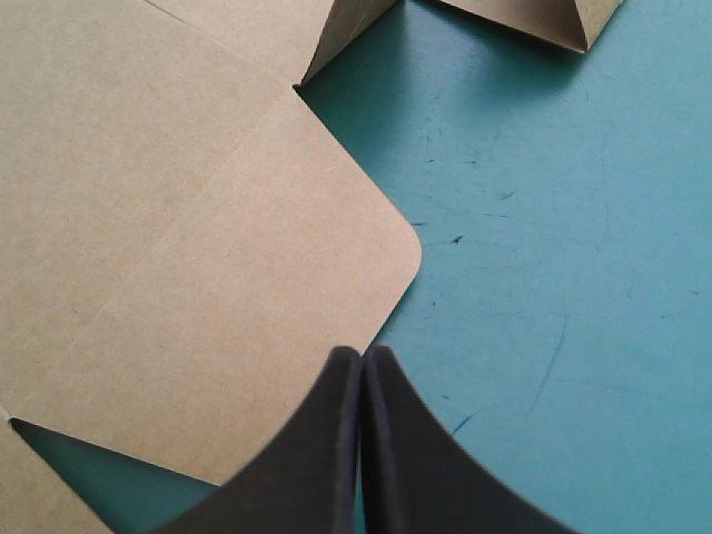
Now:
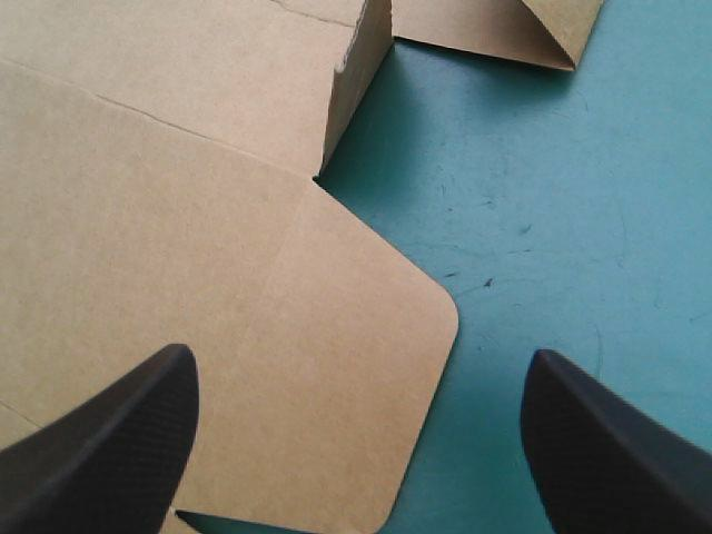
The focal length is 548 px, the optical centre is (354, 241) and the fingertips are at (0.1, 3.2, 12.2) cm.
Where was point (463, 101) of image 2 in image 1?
[465, 63]
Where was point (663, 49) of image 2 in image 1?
[669, 63]
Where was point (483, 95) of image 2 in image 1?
[487, 63]
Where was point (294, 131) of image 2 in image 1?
[283, 40]
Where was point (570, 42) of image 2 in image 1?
[588, 21]
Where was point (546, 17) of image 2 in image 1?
out of view
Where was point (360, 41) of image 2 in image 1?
out of view
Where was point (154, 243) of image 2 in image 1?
[86, 112]
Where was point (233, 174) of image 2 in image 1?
[203, 62]
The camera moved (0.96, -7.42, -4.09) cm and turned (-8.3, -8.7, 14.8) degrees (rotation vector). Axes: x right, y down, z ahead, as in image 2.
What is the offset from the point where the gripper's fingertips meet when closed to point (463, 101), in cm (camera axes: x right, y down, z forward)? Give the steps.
Match in image 1: (465, 63)
Lens distortion: small
Without the rotation = (465, 63) rotated by (8.3, 8.7, -14.8) degrees = (498, -75)
Parallax in y = -75 - 101 = -176 px
Pixels from centre = -75 - 241 = -316 px
Depth = (focal length * move down - pixels from centre * move ahead) / parallax = (548 * (-7.42) - (-316) * (-4.09)) / (-176) = (-4066.16 - 1292.44) / (-176) = -5358.6 / (-176) = 30.4 cm
Right of the camera = (x - centre x) * depth / focal length = (463 - 354) * 30.4 / 548 = 6.0 cm
Down from the camera = (y - centre y) * depth / focal length = (101 - 241) * 30.4 / 548 = -7.8 cm
Offset = (right, down, depth) - fingertips = (6.0, -7.8, 30.4) - (0.1, 3.2, 12.2) = (5.9, -11.0, 18.2) cm
Between the fingers? no
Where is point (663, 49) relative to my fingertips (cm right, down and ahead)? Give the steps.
Match in image 1: (669, 63)
Lens distortion: small
Without the rotation = (669, 63) rotated by (8.3, 8.7, -14.8) degrees = (741, -157)
Parallax in y = -157 - 49 = -206 px
Pixels from centre = -157 - 241 = -398 px
Depth = (focal length * move down - pixels from centre * move ahead) / parallax = (548 * (-7.42) - (-398) * (-4.09)) / (-206) = (-4066.16 - 1627.82) / (-206) = -5693.98 / (-206) = 27.6 cm
Right of the camera ≈ 15.3 cm
Down from the camera ≈ -9.6 cm
Offset = (right, down, depth) - fingertips = (15.3, -9.6, 27.6) - (0.1, 3.2, 12.2) = (15.2, -12.8, 15.4) cm
Between the fingers? no
